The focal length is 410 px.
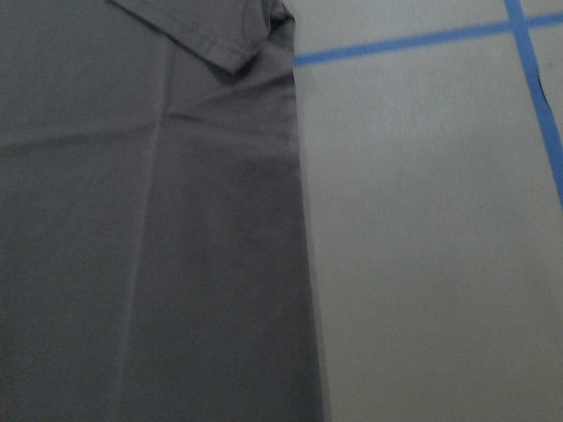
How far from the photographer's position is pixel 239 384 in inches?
9.29

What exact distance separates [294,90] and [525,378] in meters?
0.23

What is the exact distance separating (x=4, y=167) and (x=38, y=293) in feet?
0.36

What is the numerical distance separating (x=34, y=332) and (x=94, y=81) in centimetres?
19.5

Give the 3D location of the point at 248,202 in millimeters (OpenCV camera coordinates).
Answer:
(-23, -5, 270)

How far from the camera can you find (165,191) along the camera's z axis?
28.4cm

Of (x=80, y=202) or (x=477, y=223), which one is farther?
(x=80, y=202)

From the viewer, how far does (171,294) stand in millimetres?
260

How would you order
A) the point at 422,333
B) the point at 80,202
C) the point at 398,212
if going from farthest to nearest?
the point at 80,202, the point at 398,212, the point at 422,333

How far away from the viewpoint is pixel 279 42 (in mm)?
306

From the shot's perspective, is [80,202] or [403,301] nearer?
[403,301]

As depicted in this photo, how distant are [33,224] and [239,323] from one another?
0.568 ft

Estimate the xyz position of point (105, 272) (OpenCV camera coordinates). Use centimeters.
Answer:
(-11.9, 4.2, 27.4)

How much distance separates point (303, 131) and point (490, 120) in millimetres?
119

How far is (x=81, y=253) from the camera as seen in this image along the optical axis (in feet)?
0.92

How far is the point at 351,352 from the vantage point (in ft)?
0.76

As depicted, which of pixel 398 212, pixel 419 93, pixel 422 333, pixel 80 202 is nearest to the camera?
pixel 422 333

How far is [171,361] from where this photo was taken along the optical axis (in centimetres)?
24.7

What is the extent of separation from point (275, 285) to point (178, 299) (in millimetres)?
64

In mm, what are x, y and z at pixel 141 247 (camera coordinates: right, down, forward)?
(-95, 26, 274)

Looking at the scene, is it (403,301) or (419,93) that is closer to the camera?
(403,301)

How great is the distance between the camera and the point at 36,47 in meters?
0.35

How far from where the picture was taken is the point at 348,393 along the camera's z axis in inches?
8.85
